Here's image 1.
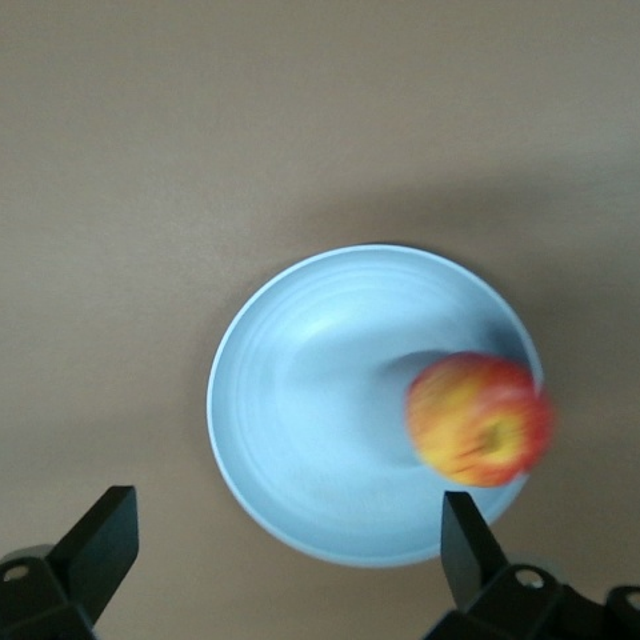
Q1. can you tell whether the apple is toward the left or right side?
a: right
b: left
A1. a

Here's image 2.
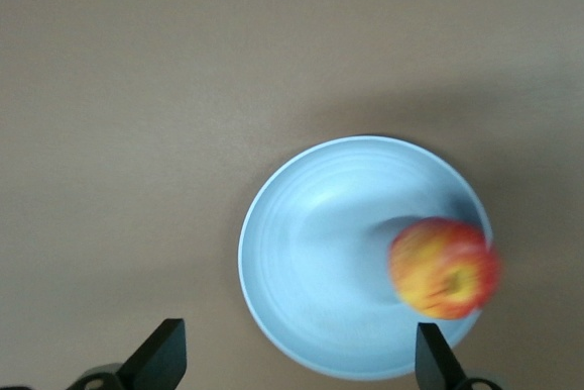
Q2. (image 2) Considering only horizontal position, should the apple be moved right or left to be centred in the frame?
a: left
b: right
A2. a

